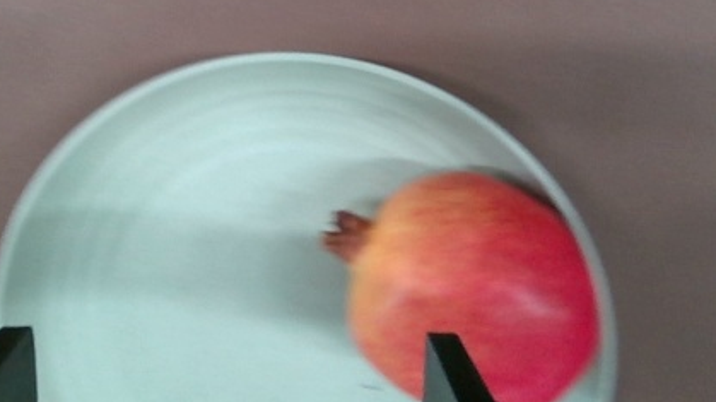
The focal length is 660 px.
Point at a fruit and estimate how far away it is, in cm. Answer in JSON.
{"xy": [463, 254], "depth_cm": 18.4}
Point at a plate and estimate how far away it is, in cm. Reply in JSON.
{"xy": [209, 384], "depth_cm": 25.7}
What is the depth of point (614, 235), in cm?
24.1
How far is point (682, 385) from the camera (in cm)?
24.7
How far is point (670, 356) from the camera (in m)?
0.25
